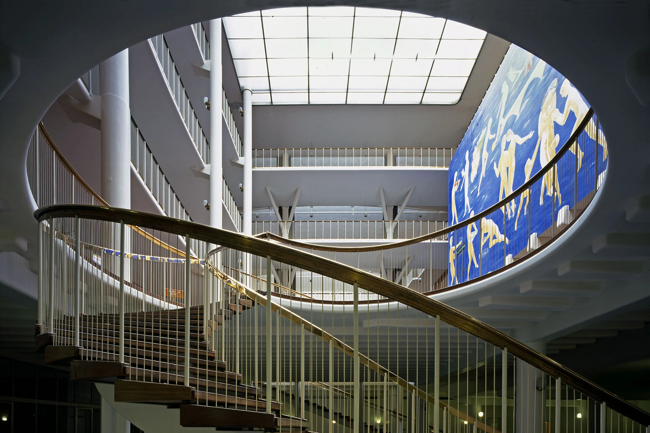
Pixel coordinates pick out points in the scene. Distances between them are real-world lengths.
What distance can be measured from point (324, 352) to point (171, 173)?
697 cm

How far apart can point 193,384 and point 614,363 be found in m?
8.92

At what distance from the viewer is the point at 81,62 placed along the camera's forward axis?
314cm

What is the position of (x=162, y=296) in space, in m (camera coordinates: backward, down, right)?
(-8.70, 1.21, -2.45)

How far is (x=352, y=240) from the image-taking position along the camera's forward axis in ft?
55.9

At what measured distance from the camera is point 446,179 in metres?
18.1

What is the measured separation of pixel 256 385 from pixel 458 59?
14.1 meters

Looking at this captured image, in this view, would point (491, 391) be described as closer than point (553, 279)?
No

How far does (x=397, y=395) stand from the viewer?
4555mm

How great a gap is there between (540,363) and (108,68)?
6.06 m

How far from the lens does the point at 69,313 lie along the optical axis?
17.9 ft

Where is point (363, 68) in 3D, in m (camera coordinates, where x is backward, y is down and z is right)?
(-16.39, -4.21, 1.09)

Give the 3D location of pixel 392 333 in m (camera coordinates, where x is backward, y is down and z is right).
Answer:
(-9.08, 1.84, 1.07)

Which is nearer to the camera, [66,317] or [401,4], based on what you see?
[401,4]

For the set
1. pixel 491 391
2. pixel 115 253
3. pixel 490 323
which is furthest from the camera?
pixel 491 391

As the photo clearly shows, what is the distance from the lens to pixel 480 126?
13.3m

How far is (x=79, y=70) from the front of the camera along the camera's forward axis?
10.5 feet

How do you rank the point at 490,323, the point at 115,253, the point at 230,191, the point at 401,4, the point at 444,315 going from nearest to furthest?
the point at 401,4 < the point at 444,315 < the point at 115,253 < the point at 490,323 < the point at 230,191

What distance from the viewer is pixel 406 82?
17203 mm

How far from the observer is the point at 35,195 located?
516cm

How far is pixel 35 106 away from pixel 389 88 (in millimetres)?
14969

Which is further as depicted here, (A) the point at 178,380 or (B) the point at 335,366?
(B) the point at 335,366

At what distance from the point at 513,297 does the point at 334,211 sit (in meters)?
14.6
